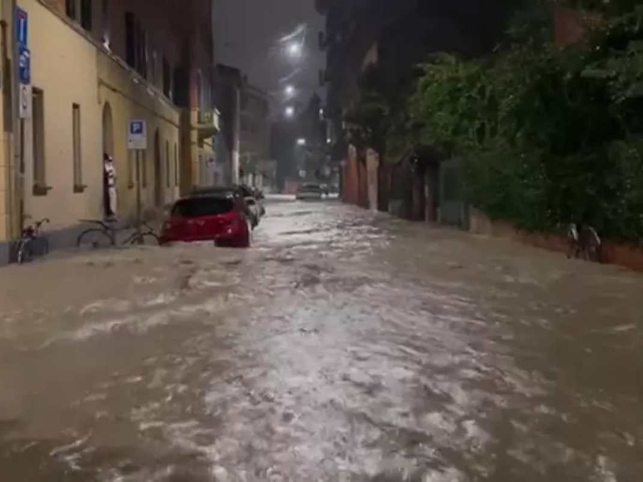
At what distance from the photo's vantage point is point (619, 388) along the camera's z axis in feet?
23.8

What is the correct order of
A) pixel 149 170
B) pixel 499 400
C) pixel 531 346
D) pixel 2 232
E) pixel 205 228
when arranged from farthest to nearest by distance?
pixel 149 170 > pixel 205 228 > pixel 2 232 > pixel 531 346 > pixel 499 400

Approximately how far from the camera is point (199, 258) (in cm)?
1771

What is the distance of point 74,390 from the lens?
288 inches

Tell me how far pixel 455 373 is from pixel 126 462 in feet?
10.3

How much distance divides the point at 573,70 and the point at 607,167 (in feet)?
5.69

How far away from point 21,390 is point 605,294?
7900mm

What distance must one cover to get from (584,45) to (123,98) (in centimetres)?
1596

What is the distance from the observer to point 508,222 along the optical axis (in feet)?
77.5

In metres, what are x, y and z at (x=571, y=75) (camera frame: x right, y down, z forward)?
(3.86, -2.56, 15.42)

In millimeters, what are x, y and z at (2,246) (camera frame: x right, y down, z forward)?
(-5106, 82, 16070)

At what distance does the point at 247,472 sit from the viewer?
529 cm

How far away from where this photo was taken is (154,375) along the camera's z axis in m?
7.81

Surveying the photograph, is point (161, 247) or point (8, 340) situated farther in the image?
point (161, 247)

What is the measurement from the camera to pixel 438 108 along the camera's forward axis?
25.3 m

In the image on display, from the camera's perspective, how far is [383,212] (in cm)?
4669

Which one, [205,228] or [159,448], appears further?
[205,228]

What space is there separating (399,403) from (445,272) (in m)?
9.33

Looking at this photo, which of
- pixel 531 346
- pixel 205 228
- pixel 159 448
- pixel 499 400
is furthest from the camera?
pixel 205 228

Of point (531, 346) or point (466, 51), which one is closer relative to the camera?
point (531, 346)

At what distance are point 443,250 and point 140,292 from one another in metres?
9.28

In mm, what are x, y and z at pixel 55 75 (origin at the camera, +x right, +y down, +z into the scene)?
(-5276, -3277, 19900)

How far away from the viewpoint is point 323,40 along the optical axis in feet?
252
